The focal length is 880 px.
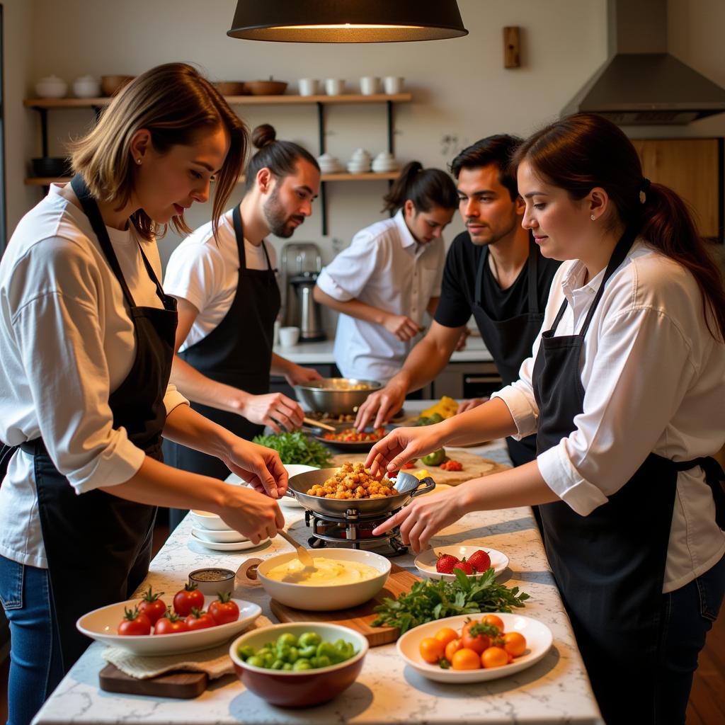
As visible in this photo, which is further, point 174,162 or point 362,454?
point 362,454

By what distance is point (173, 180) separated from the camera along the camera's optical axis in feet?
5.48

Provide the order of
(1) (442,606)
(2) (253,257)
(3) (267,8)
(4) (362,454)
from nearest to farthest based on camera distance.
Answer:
(1) (442,606)
(3) (267,8)
(4) (362,454)
(2) (253,257)

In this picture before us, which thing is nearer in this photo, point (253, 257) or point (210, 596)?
point (210, 596)

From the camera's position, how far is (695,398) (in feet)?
5.44

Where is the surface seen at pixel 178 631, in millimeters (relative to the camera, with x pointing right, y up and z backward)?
(-293, -427, -1399)

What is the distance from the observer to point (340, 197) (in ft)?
18.6

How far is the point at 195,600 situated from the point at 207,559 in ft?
1.36

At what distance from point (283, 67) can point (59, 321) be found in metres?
4.44

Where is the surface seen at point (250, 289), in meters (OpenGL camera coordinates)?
(-0.41, 0.27, -3.27)

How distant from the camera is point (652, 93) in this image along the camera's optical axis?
16.1 ft

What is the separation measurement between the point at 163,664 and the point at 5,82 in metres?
4.59

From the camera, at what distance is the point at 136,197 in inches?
66.3

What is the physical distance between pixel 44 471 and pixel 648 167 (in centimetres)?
463

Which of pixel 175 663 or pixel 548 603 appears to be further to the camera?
pixel 548 603

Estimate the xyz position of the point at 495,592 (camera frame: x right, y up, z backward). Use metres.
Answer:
(0.24, -0.41, -1.57)

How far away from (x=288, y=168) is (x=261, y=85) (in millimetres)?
2176

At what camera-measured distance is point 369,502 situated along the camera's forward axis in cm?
185

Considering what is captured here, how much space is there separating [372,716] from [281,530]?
0.50 metres

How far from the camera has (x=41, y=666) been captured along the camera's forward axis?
1.63 metres

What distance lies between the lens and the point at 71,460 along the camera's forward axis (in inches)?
56.9

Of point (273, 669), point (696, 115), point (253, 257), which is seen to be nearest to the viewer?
point (273, 669)

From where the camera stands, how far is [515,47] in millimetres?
5430
